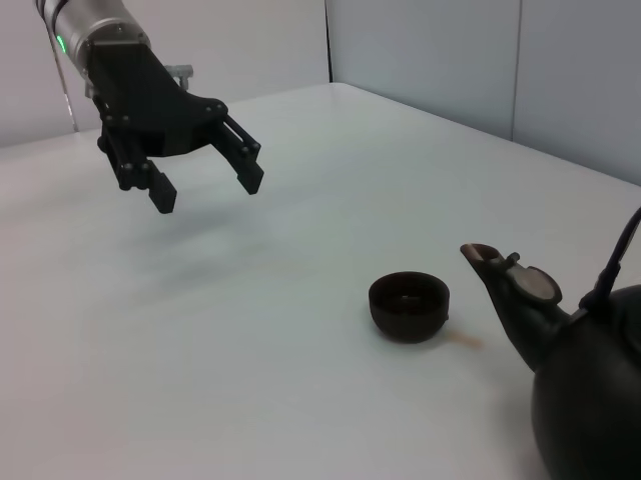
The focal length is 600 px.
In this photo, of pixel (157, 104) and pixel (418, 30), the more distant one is pixel (418, 30).
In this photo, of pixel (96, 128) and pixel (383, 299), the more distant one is pixel (96, 128).
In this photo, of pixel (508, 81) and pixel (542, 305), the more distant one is pixel (508, 81).
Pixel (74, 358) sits 387 millimetres from the camera.
